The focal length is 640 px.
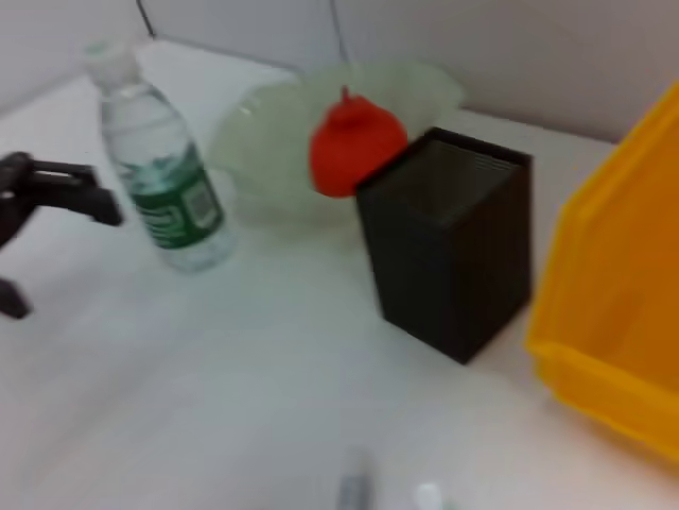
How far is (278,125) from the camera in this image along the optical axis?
60.7 centimetres

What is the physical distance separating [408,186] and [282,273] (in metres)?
0.158

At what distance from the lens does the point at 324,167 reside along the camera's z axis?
20.60 inches

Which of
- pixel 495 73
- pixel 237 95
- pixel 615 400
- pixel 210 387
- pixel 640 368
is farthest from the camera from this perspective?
pixel 237 95

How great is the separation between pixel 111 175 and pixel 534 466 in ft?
1.678

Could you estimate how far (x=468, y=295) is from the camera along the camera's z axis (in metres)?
0.359

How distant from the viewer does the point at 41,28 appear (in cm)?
85.7

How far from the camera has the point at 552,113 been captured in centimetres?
55.4

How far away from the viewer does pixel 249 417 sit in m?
0.395

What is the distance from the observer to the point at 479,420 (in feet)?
1.187

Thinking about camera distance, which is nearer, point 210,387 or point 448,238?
point 448,238

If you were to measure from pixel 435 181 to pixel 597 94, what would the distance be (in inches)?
8.93

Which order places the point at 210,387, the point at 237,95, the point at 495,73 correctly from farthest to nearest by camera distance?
the point at 237,95, the point at 495,73, the point at 210,387

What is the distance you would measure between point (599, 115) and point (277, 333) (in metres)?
0.313

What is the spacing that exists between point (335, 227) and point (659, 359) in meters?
0.254

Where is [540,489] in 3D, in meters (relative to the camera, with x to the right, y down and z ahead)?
(0.097, 0.117, 0.326)

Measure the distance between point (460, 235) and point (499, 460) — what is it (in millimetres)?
121

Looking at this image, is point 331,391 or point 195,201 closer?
point 331,391

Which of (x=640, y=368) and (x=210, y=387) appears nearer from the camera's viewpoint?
(x=640, y=368)

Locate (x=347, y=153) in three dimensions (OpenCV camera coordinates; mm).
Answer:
(1, -83, 514)

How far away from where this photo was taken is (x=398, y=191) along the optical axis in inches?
14.43

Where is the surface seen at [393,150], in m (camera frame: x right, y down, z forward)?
(0.038, -0.086, 0.520)

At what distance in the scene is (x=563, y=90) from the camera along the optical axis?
1.750ft
